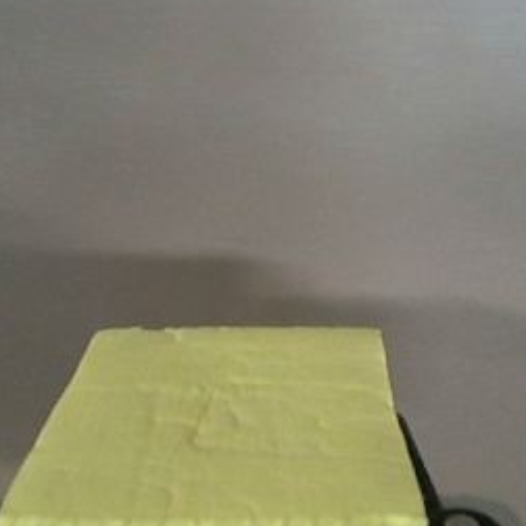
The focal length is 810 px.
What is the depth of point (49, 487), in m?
0.112
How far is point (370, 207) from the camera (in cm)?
21.0
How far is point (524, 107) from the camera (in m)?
0.204
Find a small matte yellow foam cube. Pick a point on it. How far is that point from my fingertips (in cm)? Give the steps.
Where the fingertips would meet: pixel (233, 447), depth: about 16.4 cm
Small matte yellow foam cube: pixel (213, 493), depth: about 11.3 cm
Forward = object depth - fingertip depth = 11.3 - 16.4 = -5.1 cm
Right of the fingertips: about 0.1 cm
Down from the fingertips: about -1.2 cm
Total distance = sqrt(forward^2 + right^2 + down^2) = sqrt((-5.1)^2 + 0.1^2 + (-1.2)^2) = 5.2 cm
